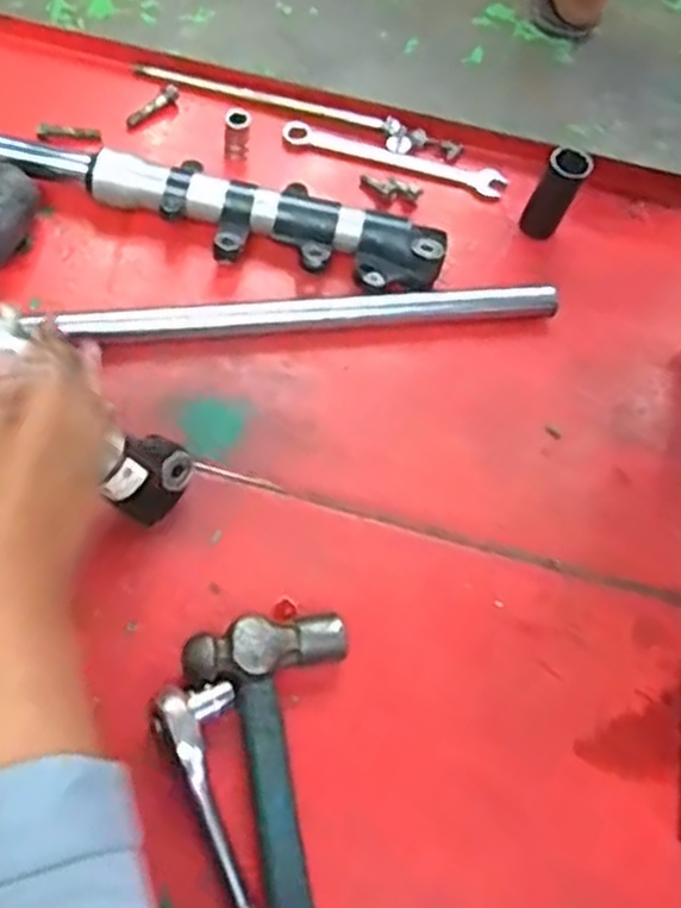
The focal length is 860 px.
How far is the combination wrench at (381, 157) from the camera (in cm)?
74.6
